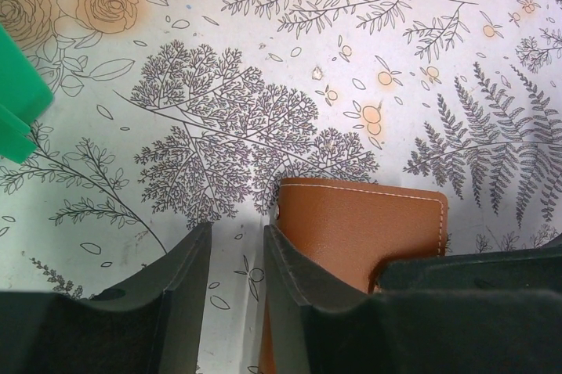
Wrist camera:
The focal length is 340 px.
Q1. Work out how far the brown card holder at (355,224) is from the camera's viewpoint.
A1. That's 15.0 cm.

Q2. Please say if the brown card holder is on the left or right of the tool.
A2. Going by the photo, right.

